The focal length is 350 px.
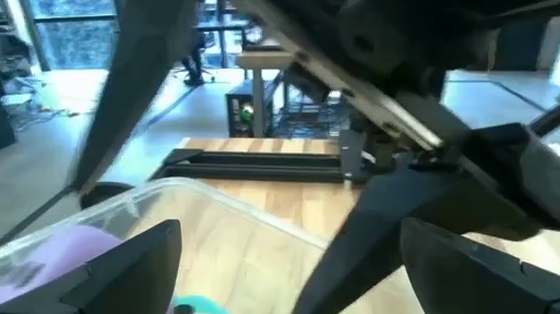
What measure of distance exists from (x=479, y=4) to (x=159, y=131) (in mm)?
3339

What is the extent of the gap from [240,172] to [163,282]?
20.71 inches

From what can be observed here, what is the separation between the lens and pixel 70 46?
15.275 feet

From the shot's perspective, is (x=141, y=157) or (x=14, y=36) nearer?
(x=141, y=157)

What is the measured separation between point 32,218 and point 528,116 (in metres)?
3.891

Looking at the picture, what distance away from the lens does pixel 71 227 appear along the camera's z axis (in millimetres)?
224

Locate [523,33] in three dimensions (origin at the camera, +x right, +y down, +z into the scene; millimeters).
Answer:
(2758, -1403, 4176)

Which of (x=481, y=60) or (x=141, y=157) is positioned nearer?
(x=481, y=60)

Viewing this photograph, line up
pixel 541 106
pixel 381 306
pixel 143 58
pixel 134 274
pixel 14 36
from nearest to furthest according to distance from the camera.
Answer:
1. pixel 134 274
2. pixel 143 58
3. pixel 381 306
4. pixel 541 106
5. pixel 14 36

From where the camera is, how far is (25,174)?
254.1 centimetres

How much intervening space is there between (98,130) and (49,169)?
306.2cm

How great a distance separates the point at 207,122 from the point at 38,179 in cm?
148.3

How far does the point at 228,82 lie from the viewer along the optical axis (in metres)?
4.548

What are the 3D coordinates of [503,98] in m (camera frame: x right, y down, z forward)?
(2.218, -0.577, 3.622)

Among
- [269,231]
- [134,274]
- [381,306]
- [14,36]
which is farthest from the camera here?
[14,36]

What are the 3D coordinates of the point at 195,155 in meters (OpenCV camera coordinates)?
(-0.159, -0.003, 0.662)

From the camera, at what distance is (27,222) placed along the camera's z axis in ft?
6.501

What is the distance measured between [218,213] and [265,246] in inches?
1.91

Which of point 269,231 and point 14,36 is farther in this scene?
point 14,36

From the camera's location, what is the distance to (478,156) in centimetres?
12.5

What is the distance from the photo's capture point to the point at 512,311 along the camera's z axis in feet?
0.220

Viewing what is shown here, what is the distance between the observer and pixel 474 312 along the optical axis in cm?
7.6

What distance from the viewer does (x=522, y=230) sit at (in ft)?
0.380
